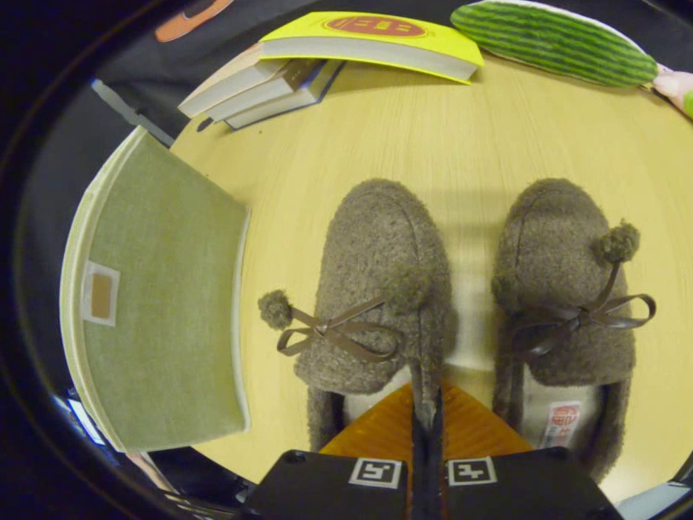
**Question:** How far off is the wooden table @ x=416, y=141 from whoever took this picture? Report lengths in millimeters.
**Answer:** 255 millimeters.

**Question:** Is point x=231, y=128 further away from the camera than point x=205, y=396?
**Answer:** Yes.

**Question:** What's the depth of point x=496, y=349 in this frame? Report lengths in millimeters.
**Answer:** 168 millimeters.

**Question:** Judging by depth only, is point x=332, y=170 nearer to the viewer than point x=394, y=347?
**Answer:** No.

